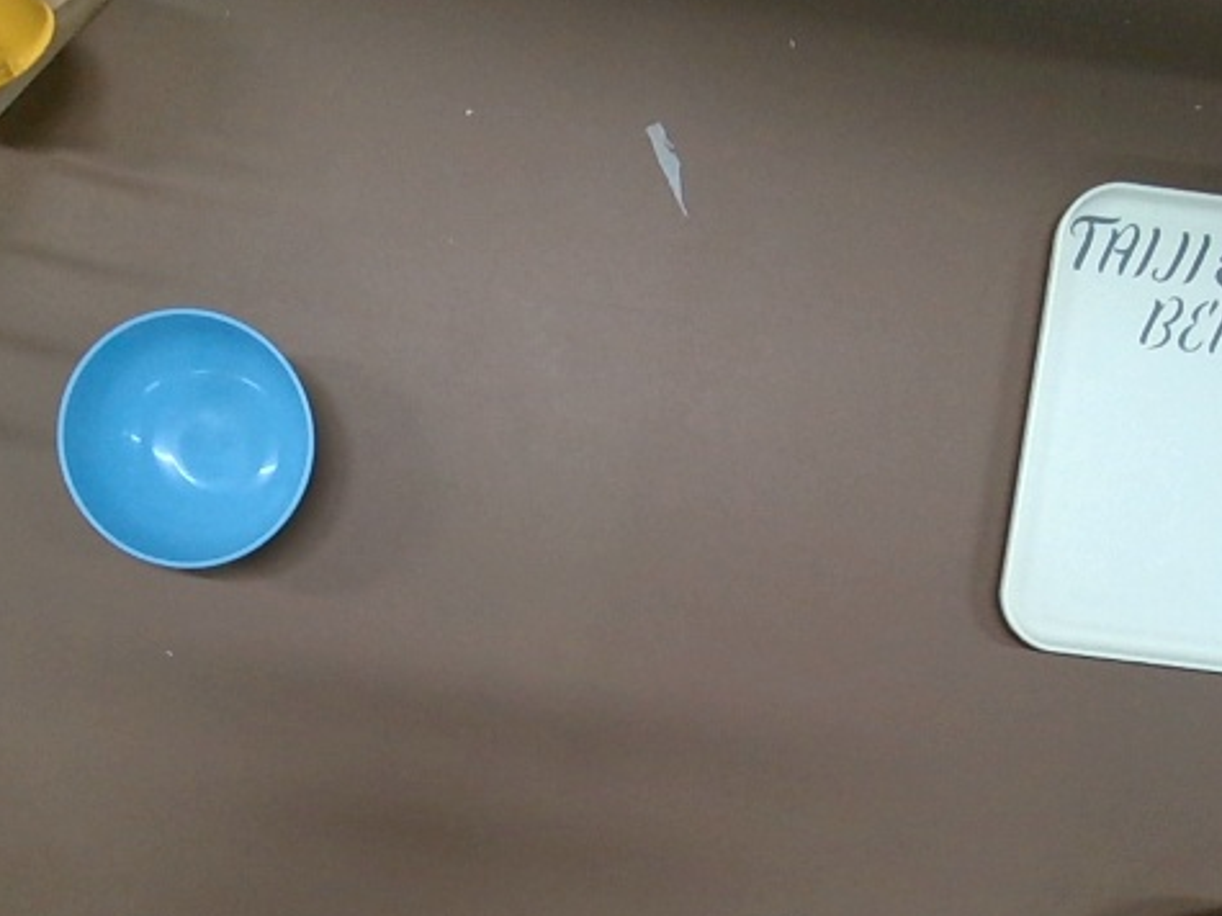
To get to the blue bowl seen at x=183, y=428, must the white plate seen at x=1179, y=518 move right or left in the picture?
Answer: left
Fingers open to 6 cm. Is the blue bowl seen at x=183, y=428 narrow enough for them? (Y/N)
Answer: N
